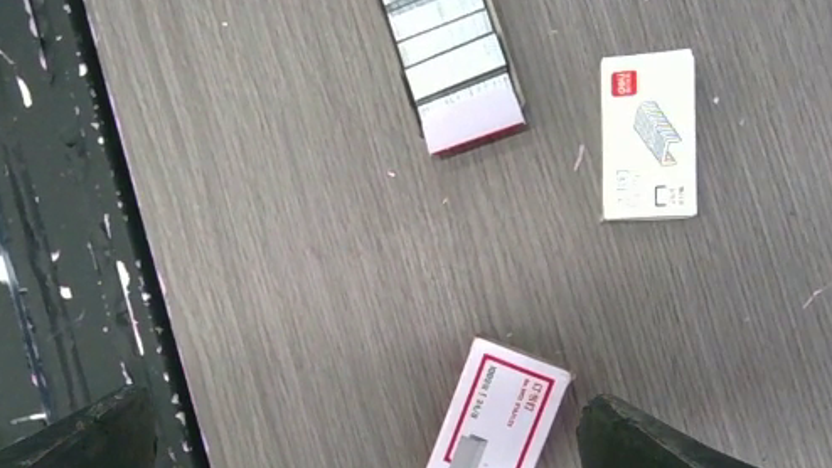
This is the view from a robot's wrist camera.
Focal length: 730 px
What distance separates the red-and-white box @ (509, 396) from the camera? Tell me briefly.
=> The depth is 26.2 centimeters.
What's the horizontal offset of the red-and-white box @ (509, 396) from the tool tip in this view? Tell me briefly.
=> It comes to 5.0 centimeters to the right.
